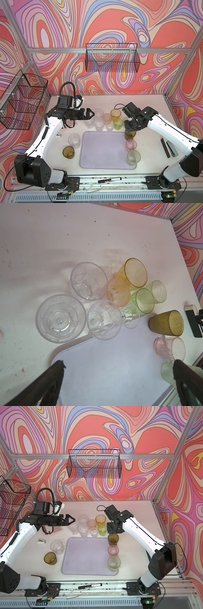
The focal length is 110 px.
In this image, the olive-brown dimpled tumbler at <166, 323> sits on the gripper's right.
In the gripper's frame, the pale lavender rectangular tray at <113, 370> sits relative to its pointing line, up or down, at 21.8cm down.
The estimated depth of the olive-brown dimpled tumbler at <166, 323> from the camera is 34.8cm.
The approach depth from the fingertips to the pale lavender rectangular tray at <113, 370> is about 14.8cm.
